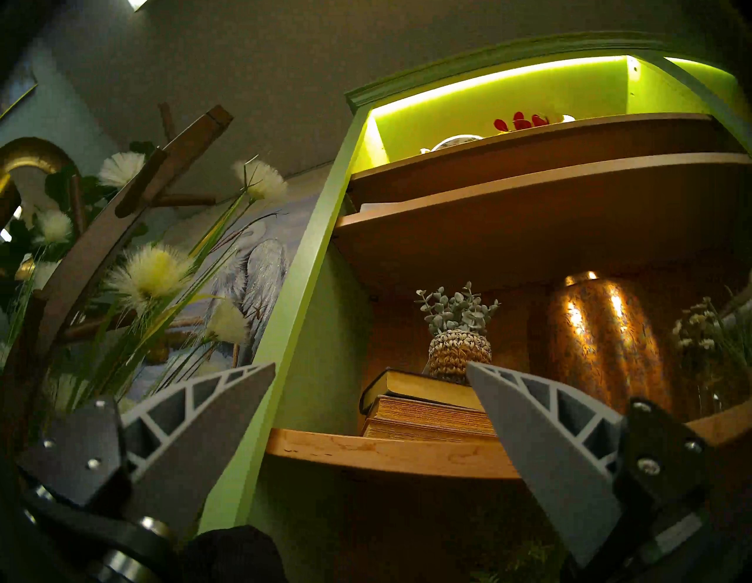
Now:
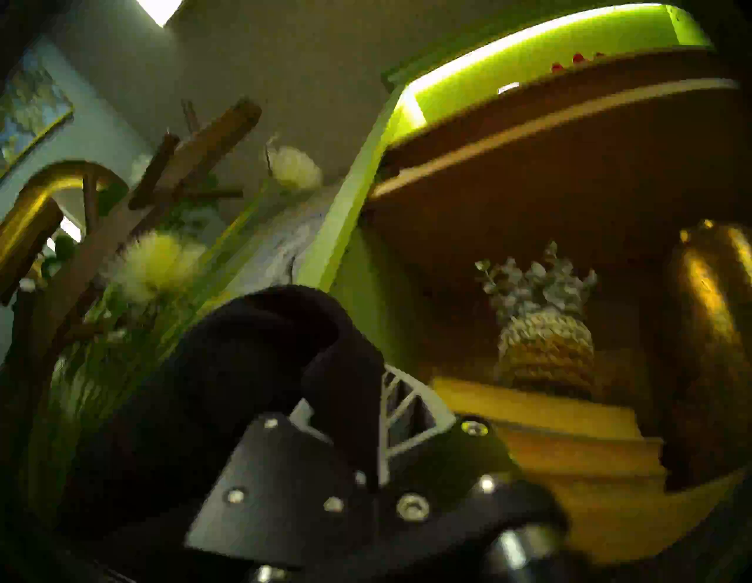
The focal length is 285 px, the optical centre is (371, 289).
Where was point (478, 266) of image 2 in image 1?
[418, 292]
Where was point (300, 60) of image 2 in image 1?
[267, 60]
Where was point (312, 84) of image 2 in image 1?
[276, 84]
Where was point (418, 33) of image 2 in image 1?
[383, 53]
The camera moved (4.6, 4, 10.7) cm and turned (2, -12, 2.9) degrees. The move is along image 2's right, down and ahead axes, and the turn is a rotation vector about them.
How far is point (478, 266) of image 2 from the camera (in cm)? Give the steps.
Same point in image 1: (418, 292)
Lens distortion: small
Without the rotation = (418, 292) rotated by (-2, 12, -2.9) degrees = (483, 298)
Parallax in y = 298 - 266 = 32 px
Pixels from centre = 298 - 289 = 9 px
Depth = (focal length * move down - pixels from centre * move ahead) / parallax = (285 * 4 - 9 * 10.7) / 32 = (1140 - 96.3) / 32 = 1043.7 / 32 = 32.6 cm
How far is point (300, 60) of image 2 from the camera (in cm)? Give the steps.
Same point in image 1: (267, 60)
Lens distortion: too large to triangulate
Depth ~ 108.5 cm
